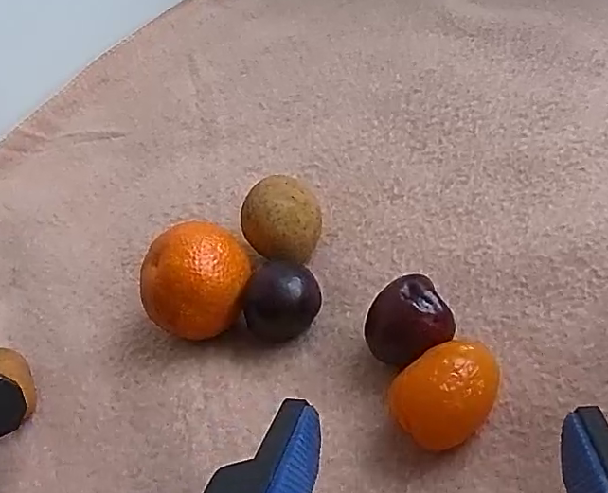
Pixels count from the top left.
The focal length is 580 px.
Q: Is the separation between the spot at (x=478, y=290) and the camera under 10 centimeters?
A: no
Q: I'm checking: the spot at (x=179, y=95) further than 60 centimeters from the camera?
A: no
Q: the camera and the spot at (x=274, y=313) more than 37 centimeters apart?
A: no
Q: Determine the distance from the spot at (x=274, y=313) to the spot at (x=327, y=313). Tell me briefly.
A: 1.8 centimeters
